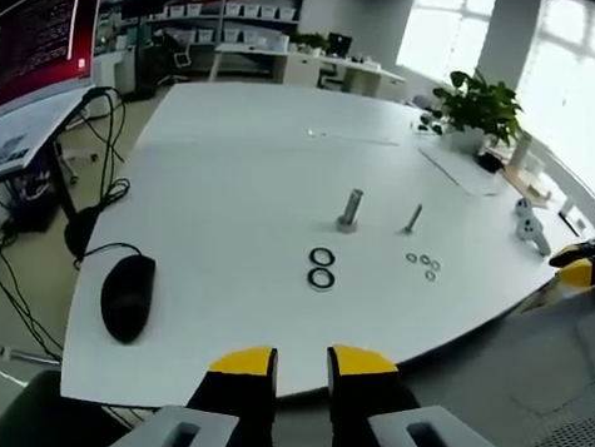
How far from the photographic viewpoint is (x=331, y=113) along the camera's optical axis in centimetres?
87.4

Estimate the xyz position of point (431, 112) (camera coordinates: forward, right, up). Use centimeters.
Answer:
(92.2, 54.9, 46.0)

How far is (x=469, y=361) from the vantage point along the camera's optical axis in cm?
26.9

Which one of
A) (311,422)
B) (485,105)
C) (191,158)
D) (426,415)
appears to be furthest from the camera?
(485,105)

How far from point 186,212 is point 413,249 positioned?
370 mm

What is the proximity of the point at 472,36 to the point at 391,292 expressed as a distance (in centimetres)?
382.2

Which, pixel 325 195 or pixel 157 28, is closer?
pixel 325 195

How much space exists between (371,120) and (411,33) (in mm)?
4143

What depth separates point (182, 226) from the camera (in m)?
0.362

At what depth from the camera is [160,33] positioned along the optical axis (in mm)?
3662

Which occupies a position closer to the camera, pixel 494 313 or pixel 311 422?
pixel 311 422

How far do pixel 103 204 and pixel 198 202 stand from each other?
17.2 centimetres

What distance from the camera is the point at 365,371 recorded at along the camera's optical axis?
0.084 m

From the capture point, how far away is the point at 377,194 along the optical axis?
1.681ft

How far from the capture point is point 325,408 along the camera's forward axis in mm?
216

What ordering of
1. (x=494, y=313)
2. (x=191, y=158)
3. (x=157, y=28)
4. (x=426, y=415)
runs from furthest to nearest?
(x=157, y=28) → (x=191, y=158) → (x=494, y=313) → (x=426, y=415)

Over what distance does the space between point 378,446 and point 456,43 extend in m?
4.189

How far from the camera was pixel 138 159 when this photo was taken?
1.569 ft

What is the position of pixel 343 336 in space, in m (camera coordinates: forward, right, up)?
(0.278, 0.053, -0.127)

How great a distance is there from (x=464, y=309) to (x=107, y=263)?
0.514 metres

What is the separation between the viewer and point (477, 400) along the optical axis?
0.734 ft

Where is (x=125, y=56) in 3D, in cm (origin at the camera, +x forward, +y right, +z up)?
(273.4, -252.9, 249.5)

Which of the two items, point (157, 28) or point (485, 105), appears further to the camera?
point (157, 28)
